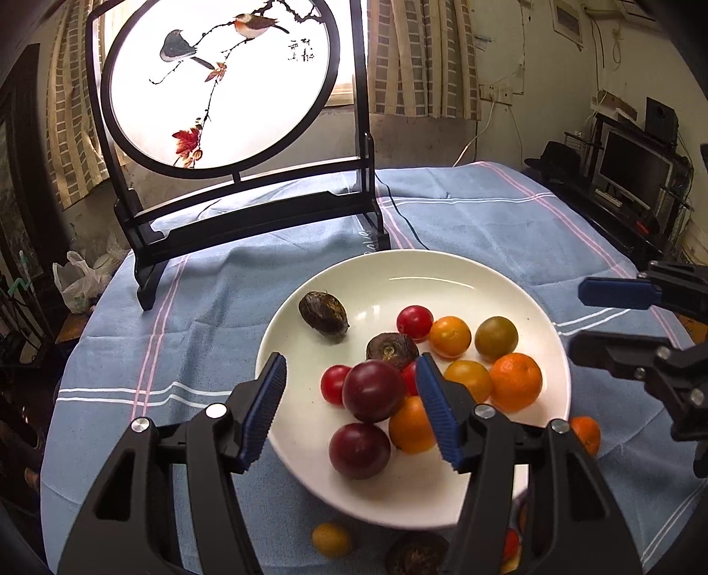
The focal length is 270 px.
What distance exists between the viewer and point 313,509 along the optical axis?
5.45 inches

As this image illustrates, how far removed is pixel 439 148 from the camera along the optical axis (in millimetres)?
977

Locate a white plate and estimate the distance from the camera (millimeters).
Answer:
(443, 274), 275 millimeters

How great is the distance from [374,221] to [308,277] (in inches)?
4.70

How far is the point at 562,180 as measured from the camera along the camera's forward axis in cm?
84.2

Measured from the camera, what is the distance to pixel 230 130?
262 mm

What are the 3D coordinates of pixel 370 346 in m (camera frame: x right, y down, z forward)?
(0.016, 0.044, 0.211)

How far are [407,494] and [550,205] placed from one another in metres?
0.555

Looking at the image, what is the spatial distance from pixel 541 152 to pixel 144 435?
1579 millimetres

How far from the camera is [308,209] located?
1.173 ft

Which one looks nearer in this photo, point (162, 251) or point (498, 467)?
point (498, 467)

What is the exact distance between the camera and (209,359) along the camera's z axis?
9.24 inches

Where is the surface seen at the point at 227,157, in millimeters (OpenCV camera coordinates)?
(-151, -164, 282)

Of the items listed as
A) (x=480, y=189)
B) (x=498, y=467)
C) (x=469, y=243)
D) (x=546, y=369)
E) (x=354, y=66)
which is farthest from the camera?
(x=480, y=189)

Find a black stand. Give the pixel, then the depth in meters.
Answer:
(248,221), 0.345 meters

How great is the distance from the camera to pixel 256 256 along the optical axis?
0.354 metres

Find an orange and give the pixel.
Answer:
[450,336]

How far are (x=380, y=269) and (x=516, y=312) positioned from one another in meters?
0.147

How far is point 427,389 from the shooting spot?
10.3 cm

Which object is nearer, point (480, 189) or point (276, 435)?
point (276, 435)
